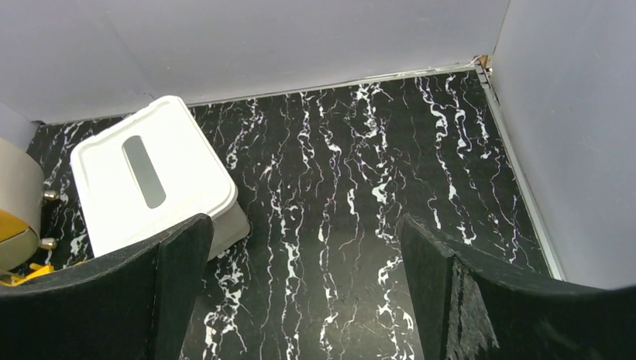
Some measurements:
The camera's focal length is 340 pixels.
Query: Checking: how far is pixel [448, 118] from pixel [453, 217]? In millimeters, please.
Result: 221 mm
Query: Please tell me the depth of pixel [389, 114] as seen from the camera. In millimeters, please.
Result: 704 mm
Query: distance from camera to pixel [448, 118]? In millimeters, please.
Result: 673 mm
